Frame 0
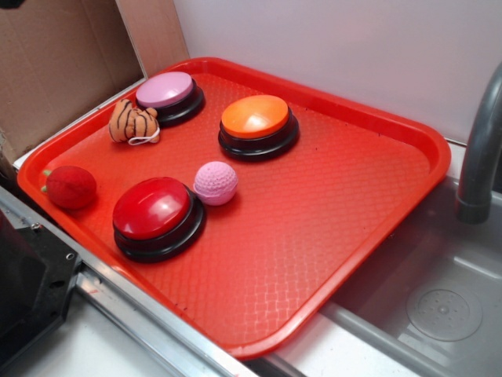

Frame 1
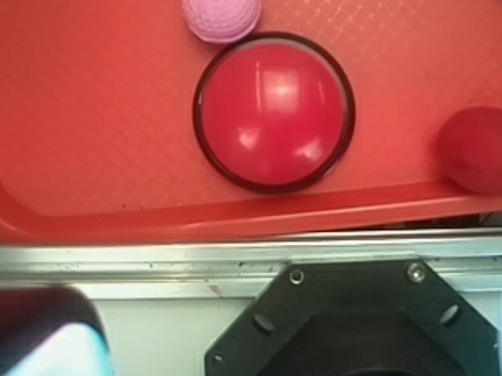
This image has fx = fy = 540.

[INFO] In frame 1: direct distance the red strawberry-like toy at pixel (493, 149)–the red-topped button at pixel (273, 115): 11 centimeters.
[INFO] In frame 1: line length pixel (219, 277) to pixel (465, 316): 13 centimeters.
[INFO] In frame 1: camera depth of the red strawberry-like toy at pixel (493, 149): 27 centimeters.
